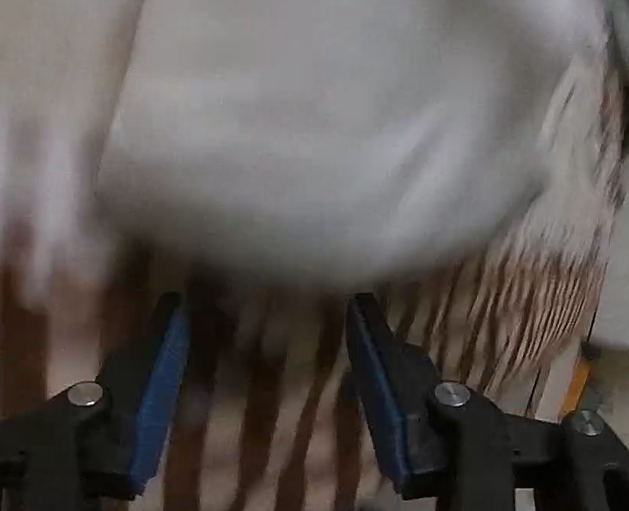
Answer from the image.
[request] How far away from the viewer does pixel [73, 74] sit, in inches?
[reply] It's about 3.5 in away.
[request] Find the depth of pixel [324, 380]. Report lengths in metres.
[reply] It's about 0.169 m away.
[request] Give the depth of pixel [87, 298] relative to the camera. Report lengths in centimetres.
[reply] Roughly 10.2 cm.
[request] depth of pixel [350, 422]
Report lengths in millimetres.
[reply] Maybe 188 mm.
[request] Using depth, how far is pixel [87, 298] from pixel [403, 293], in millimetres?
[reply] The distance is about 141 mm.
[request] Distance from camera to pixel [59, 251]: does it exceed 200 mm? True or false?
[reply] false
